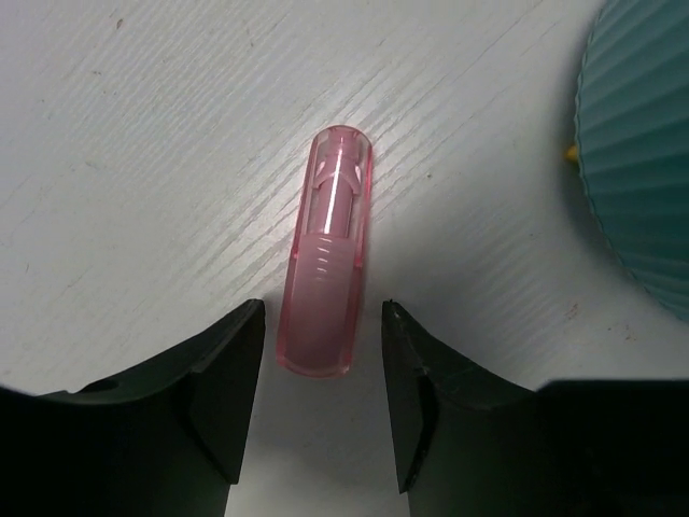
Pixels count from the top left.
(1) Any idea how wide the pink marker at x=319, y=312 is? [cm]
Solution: 2.5
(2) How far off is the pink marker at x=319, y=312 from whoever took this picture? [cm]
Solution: 14.4
